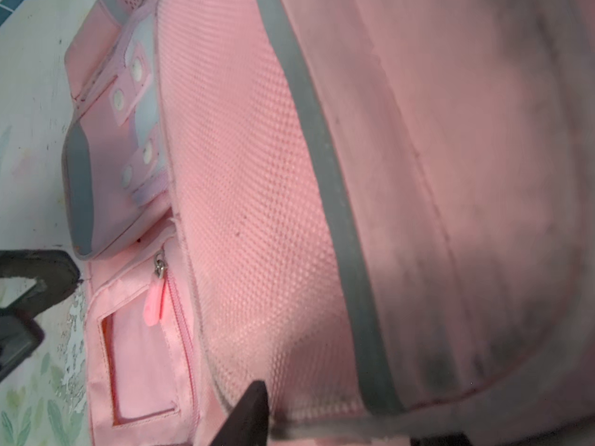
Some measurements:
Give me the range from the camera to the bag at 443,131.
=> Approx. 2.6 inches
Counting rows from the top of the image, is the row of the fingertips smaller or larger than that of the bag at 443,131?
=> Larger
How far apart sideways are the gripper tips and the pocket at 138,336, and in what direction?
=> 5.1 inches left
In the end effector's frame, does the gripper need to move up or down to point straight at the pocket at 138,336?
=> Down
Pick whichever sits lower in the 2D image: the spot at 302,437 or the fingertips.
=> The spot at 302,437
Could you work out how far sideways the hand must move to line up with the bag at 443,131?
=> 0.9 inches right
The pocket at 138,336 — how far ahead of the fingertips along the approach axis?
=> Approx. 3.8 inches
